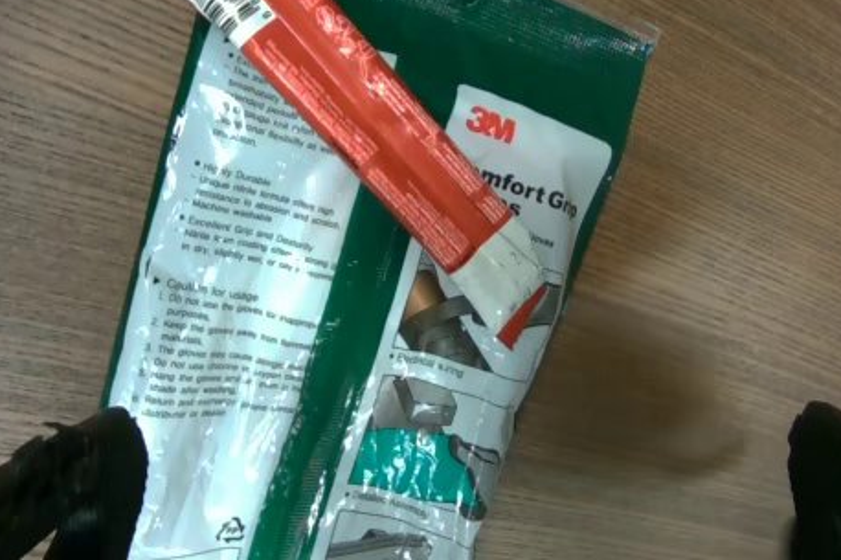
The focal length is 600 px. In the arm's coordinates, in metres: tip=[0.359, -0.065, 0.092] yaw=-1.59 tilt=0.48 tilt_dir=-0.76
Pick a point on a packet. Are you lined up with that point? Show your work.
Packet: at (318, 382)
Where the gripper would land: (376, 310)
Gap right in the image ≈ -0.018 m
Gap up in the image ≈ -0.021 m
Image right, in the arm's axes = (cos(yaw), sin(yaw)) = (cos(-1.59), sin(-1.59)) = (-0.019, -1.000)
Image up, in the arm's axes = (-sin(yaw), cos(yaw)) = (1.000, -0.019)
Move = gap right * image right + gap up * image up = -0.018 * (-0.019, -1.000) + (-0.021) * (1.000, -0.019) = (-0.021, 0.018) m
New position = tip + move = (0.359, -0.065) + (-0.021, 0.018) = (0.338, -0.047) m
Distance to move = sqrt((-0.021)^2 + 0.018^2) = 0.028 m
Lined up (within 0.02 m)? 0.028 >= 0.02, so no
